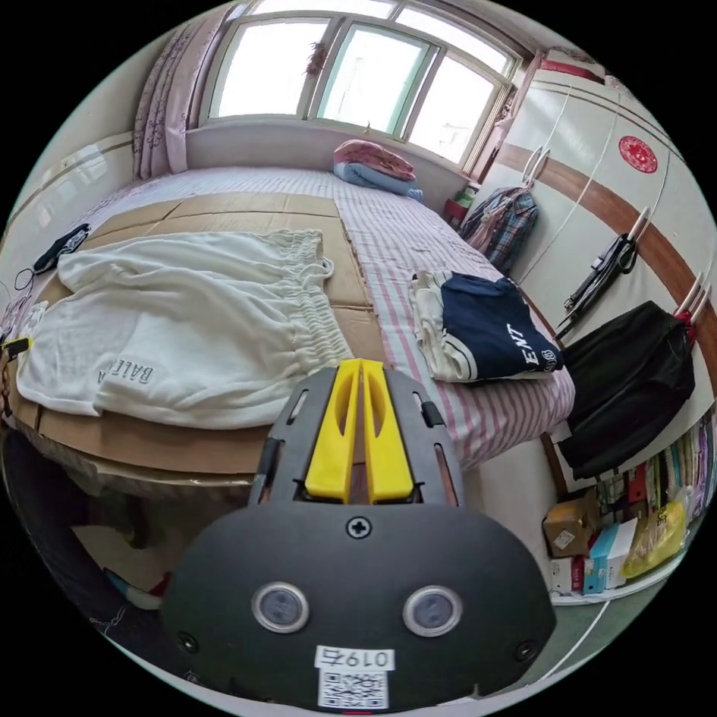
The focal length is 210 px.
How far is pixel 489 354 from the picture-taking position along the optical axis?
1.516 ft

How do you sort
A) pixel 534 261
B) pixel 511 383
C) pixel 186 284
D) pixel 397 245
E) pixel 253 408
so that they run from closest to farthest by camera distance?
pixel 253 408
pixel 186 284
pixel 511 383
pixel 397 245
pixel 534 261

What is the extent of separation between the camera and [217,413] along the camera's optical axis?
0.944 feet

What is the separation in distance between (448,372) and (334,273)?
0.406 meters

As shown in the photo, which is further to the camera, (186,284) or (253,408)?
(186,284)

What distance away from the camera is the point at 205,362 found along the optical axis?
324 millimetres

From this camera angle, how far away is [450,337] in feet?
1.636

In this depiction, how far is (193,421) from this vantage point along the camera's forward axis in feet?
0.874

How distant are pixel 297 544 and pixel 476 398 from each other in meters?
0.539

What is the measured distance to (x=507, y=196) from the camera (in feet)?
5.003

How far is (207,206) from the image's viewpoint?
0.763 m

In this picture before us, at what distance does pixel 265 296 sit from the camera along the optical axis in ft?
1.319

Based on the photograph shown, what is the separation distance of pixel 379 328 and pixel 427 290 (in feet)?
0.803

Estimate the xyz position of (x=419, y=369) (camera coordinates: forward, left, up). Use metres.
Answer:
(0.491, -0.145, -0.024)

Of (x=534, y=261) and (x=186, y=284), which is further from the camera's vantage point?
(x=534, y=261)

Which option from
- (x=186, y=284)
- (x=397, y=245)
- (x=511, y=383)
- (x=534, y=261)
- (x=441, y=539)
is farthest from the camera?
(x=534, y=261)

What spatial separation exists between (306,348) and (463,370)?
0.335 metres

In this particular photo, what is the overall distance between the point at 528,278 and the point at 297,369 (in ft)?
7.985

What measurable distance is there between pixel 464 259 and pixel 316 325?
109.7 cm

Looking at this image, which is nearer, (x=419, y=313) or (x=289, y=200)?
(x=419, y=313)

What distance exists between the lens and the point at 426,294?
615 mm

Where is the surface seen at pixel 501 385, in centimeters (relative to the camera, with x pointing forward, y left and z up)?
(54.4, -41.7, -7.5)

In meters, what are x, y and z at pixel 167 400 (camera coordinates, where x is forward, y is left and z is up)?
(0.245, 0.293, -0.063)
